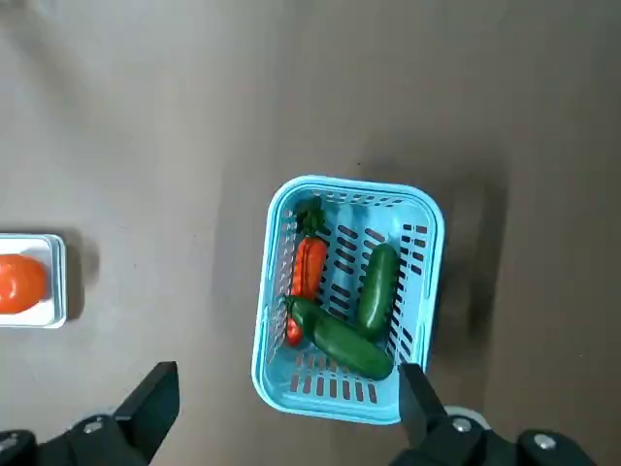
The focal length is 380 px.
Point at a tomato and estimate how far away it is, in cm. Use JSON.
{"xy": [20, 282], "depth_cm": 51.5}
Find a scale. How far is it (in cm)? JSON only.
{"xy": [57, 281], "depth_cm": 57.1}
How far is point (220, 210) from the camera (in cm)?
58.3
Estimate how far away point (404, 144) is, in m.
0.564
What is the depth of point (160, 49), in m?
0.575
